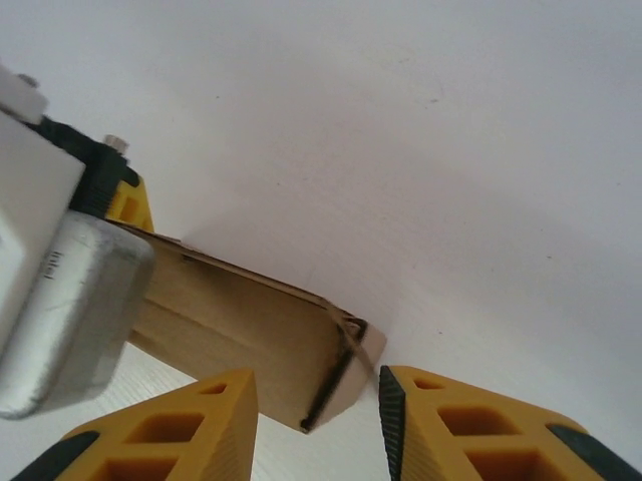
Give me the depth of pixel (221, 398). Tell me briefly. Close to 7.8 cm.
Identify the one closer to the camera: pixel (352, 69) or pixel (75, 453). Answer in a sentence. It's pixel (75, 453).
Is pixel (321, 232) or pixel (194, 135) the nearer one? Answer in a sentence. That would be pixel (321, 232).
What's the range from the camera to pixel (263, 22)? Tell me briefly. Close to 30.4 cm.
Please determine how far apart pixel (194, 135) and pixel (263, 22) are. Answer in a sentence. It comes to 10.6 cm.
